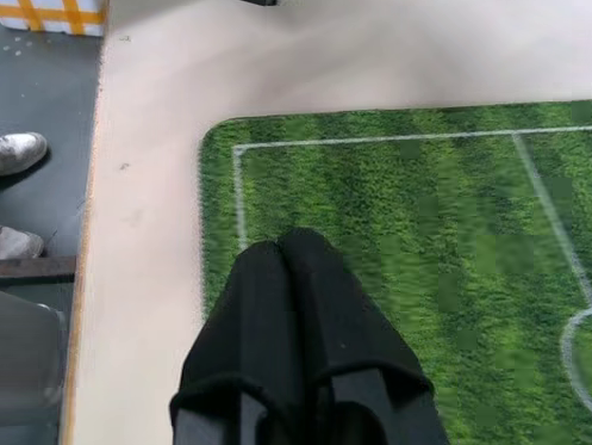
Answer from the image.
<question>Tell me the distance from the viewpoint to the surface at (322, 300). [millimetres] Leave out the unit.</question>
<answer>71</answer>
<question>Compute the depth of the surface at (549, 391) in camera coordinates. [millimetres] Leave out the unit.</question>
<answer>141</answer>
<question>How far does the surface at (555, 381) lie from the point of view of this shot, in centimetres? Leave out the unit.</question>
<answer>14.2</answer>
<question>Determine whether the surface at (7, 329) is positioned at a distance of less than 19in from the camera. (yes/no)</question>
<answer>Yes</answer>
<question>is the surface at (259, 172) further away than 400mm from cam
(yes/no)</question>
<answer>No</answer>
